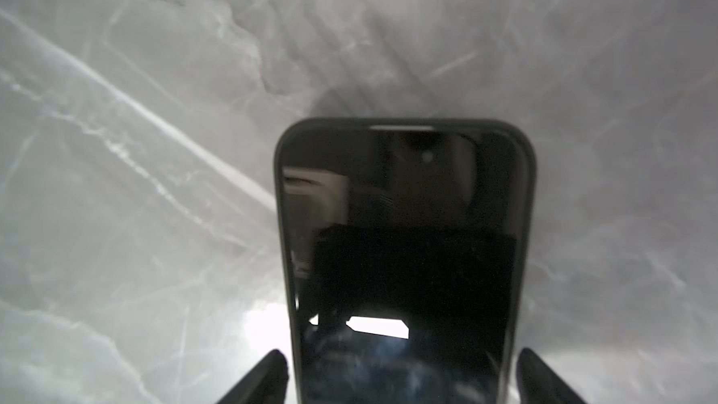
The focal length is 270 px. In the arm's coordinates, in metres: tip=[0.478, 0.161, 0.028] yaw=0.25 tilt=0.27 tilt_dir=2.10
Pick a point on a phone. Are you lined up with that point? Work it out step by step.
Phone: at (405, 200)
Spot straight below the gripper: (393, 363)
Gap right in the image ≈ 0.004 m
Gap up in the image ≈ 0.055 m
Image right, in the arm's axes = (cos(yaw), sin(yaw)) = (cos(0.25), sin(0.25)) = (0.969, 0.247)
Image up, in the arm's axes = (-sin(yaw), cos(yaw)) = (-0.247, 0.969)
Move = gap right × image right + gap up × image up = 0.004 × (0.969, 0.247) + 0.055 × (-0.247, 0.969) = (-0.010, 0.054) m
New position = tip + move = (0.478, 0.161) + (-0.010, 0.054) = (0.468, 0.215) m
Length of the move = √((-0.010)² + 0.054²) = 0.055 m
Lined up (within 0.02 m)? 0.055 ≥ 0.02, so no
